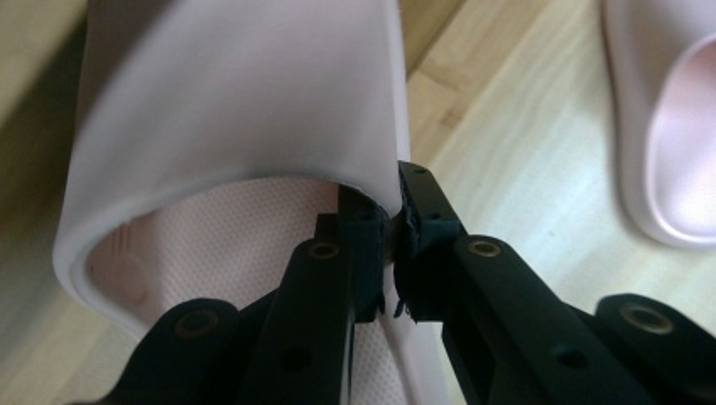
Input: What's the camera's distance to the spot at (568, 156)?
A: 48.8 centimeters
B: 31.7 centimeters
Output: B
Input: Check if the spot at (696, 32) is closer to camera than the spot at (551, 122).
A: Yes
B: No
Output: A
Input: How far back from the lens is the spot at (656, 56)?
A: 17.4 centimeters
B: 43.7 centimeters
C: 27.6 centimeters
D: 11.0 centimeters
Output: C
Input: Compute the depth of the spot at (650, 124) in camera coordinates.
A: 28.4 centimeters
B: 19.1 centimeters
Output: A
